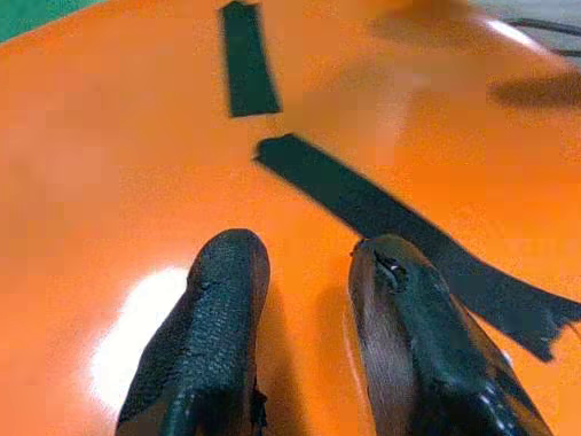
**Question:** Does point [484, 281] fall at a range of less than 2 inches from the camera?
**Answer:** No

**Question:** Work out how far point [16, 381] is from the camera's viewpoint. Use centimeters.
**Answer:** It's roughly 9.9 centimeters from the lens.

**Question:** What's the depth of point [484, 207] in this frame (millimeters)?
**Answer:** The depth is 129 millimeters.

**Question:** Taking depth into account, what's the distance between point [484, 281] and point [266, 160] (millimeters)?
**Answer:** Best guess: 68 millimeters.

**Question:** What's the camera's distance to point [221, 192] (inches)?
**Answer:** 5.2 inches from the camera.

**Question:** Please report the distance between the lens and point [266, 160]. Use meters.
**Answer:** Depth: 0.140 meters.

